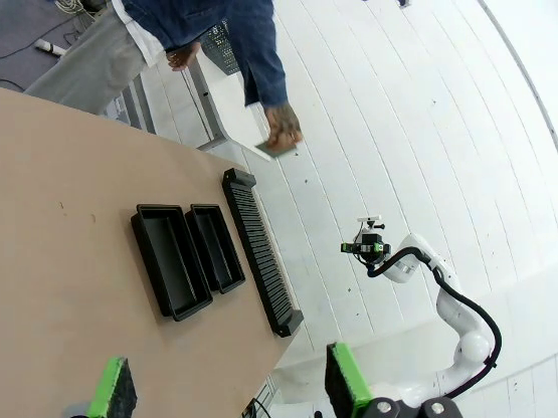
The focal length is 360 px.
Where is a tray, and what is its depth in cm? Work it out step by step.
Position in the image: (165, 241)
Edge pixels: (152, 205), (190, 314)
Size in pixels = √((190 − 152)² + (314 − 205)²) = 115 px
Real size ≈ 18.9 cm
Distance from the camera = focal length × real size / size in pixels = 360 × 18.9 / 115 = 59.2 cm
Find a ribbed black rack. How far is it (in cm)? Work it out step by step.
Position in the image: (284, 319)
Edge pixels: (233, 169), (291, 334)
Size in pixels = √((291 − 233)² + (334 − 169)²) = 175 px
Real size ≈ 47.9 cm
Distance from the camera = focal length × real size / size in pixels = 360 × 47.9 / 175 = 98.5 cm
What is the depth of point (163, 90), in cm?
250.0
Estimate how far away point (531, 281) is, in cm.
159.5
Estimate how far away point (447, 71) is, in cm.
175.6
